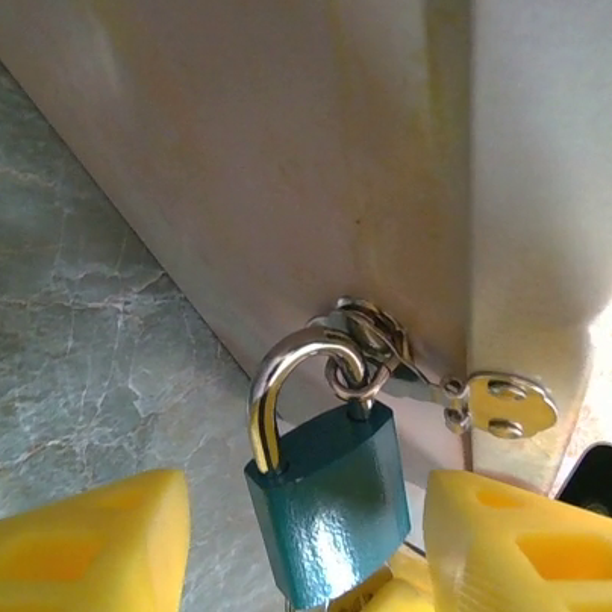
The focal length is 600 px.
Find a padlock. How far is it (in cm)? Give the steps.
Pixel: (324, 480)
Endpoints: (290, 336), (356, 585)
Apparent size = √((356 − 290)² + (585 − 336)²) = 258 px
True size ≈ 4.3 cm
Depth = focal length × true size / apparent size = 600 × 4.3 / 258 = 10.0 cm
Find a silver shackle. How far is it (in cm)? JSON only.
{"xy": [314, 340], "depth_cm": 9.4}
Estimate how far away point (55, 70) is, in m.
0.081
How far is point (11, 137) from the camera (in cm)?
9.0
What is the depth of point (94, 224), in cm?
10.9
